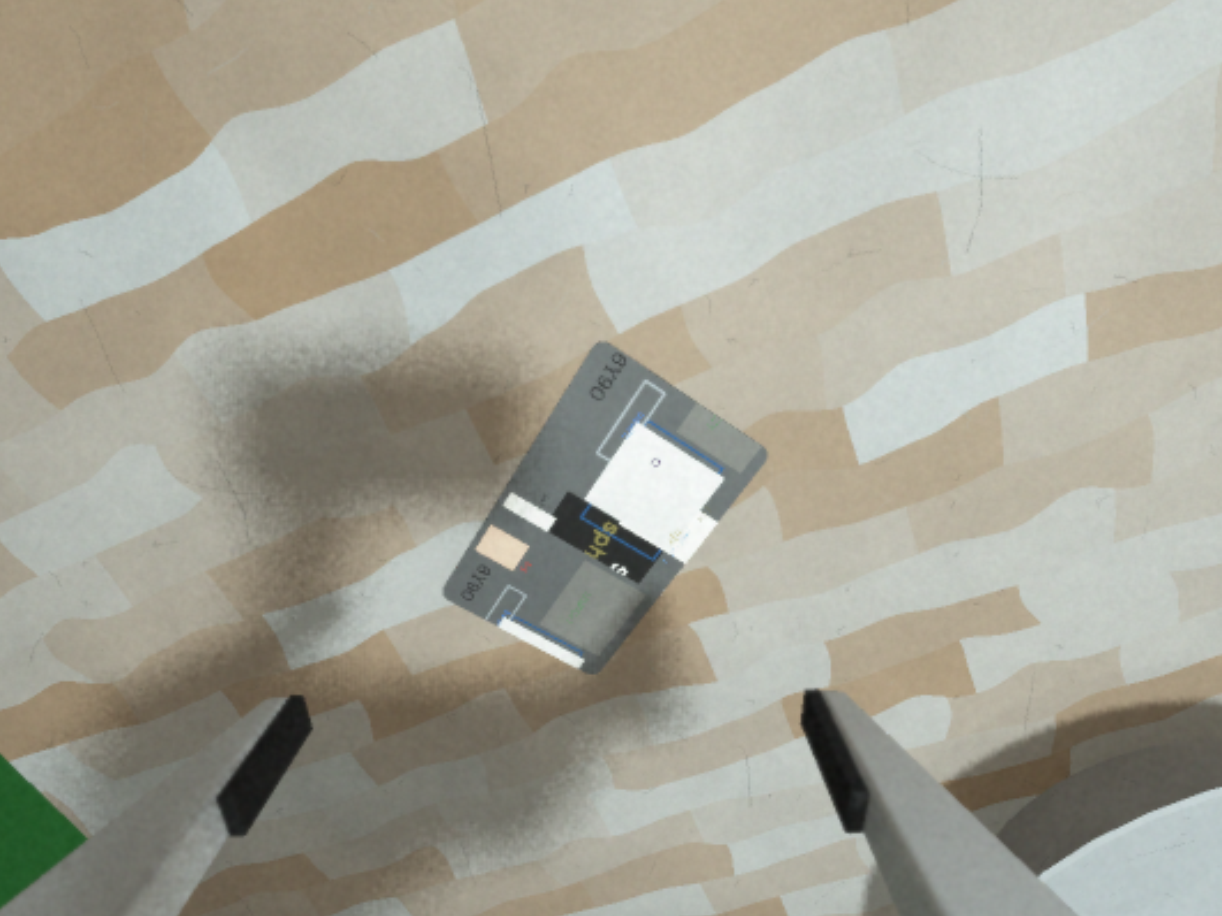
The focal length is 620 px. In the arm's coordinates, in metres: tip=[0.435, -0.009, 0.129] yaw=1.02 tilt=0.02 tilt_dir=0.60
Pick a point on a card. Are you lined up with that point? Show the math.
Card: pixel (601, 512)
Going straight down, the gripper lands at: (573, 505)
Error right in the picture ≈ 0.007 m
Error up in the picture ≈ -0.002 m
Picture right, in the arm's axes = (cos(yaw), sin(yaw)) = (cos(1.02), sin(1.02)) = (0.523, 0.852)
Picture up, in the arm's axes = (-sin(yaw), cos(yaw)) = (-0.852, 0.523)
Move = error right × picture right + error up × picture up = 0.007 × (0.523, 0.852) + (-0.002) × (-0.852, 0.523) = (0.005, 0.005) m
New position = tip + move = (0.435, -0.009) + (0.005, 0.005) = (0.440, -0.004) m
Distance to move = √(0.005² + 0.005²) = 0.007 m
Lined up (within 0.02 m)? 0.007 < 0.02, so yes
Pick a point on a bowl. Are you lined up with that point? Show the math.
Bowl: pixel (1207, 884)
Going straight down, the gripper lands at: (573, 505)
Error right in the picture ≈ 0.220 m
Error up in the picture ≈ -0.152 m
Picture right, in the arm's axes = (cos(yaw), sin(yaw)) = (cos(1.02), sin(1.02)) = (0.523, 0.852)
Picture up, in the arm's axes = (-sin(yaw), cos(yaw)) = (-0.852, 0.523)
Move = error right × picture right + error up × picture up = 0.220 × (0.523, 0.852) + (-0.152) × (-0.852, 0.523) = (0.245, 0.108) m
New position = tip + move = (0.435, -0.009) + (0.245, 0.108) = (0.680, 0.099) m
Distance to move = √(0.245² + 0.108²) = 0.268 m
Lined up (within 0.02 m)? 0.268 ≥ 0.02, so no
